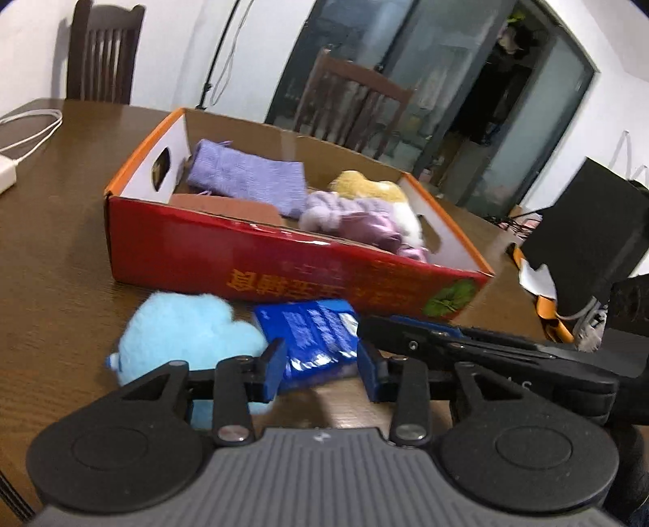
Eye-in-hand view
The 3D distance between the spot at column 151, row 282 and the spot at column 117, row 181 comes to 7.2 centimeters.
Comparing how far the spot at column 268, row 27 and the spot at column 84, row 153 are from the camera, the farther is the spot at column 268, row 27.
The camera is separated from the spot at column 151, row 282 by 18.4 centimeters.
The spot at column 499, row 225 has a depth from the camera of 195.0 centimeters.
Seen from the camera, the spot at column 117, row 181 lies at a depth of 14.7 centimeters.
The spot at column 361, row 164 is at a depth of 40.2 centimeters.
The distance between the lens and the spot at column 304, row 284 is 21.5 centimeters.
